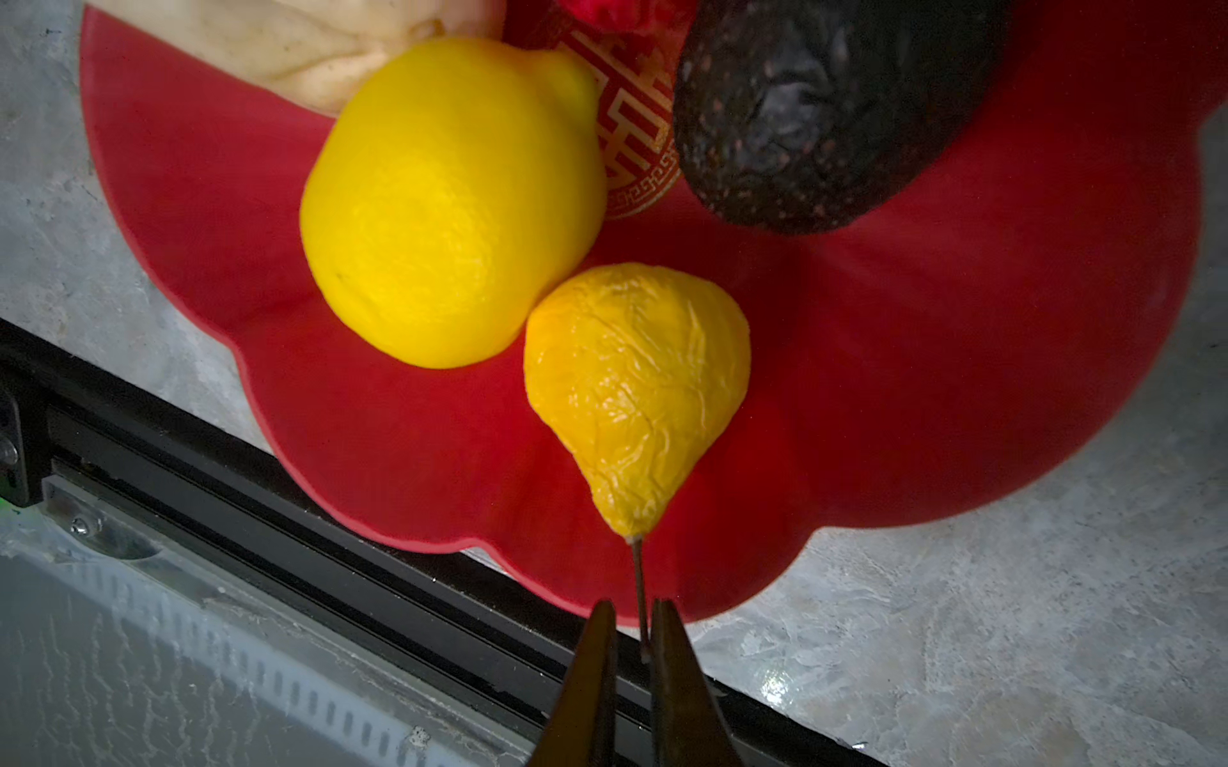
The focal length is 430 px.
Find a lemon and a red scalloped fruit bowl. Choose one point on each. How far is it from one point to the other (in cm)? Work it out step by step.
Lemon: at (454, 209), depth: about 8.6 cm
Red scalloped fruit bowl: at (961, 328), depth: about 9.8 cm
Offset across the image: about 11.2 cm
Depth offset = 9.8 - 8.6 = 1.2 cm
Distance = sqrt(offset across the image^2 + depth offset^2) = sqrt(11.2^2 + 1.2^2) = 11.3 cm
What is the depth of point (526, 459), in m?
0.130
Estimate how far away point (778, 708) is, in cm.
17.0
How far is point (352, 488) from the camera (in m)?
0.126
